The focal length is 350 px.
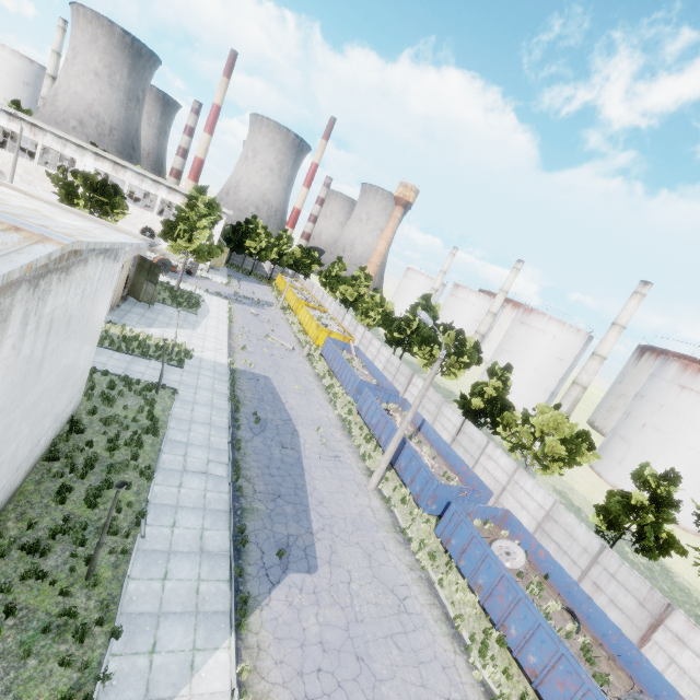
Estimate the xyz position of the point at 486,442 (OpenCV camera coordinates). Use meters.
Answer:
(10.09, 6.85, 25.94)

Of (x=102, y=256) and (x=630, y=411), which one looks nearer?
(x=102, y=256)

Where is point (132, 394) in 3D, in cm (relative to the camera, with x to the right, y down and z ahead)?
(-1151, 235, 1856)

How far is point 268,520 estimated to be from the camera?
1469cm

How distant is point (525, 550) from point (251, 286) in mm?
56065

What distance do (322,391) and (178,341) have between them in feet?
40.0

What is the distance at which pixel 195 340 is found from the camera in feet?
94.5

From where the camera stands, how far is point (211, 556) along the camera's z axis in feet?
39.7

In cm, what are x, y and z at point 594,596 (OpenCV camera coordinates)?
(1226, 1237, 1755)

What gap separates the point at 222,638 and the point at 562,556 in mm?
18244

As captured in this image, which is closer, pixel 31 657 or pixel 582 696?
pixel 31 657

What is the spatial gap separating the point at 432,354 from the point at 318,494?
24.8 m

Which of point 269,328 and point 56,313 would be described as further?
point 269,328

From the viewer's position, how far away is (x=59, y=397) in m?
12.3

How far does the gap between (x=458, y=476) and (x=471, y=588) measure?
828 cm

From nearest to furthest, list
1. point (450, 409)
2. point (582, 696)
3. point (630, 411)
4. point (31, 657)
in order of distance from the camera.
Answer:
point (31, 657)
point (582, 696)
point (450, 409)
point (630, 411)

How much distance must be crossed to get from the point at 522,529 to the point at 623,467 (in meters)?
34.5

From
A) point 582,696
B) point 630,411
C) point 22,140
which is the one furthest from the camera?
point 22,140

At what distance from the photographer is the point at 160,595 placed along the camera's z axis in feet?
33.7

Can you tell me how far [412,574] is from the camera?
15.4 m

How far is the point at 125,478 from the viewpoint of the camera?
44.3ft

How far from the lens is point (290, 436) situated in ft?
70.5

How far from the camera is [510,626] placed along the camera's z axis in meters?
14.0
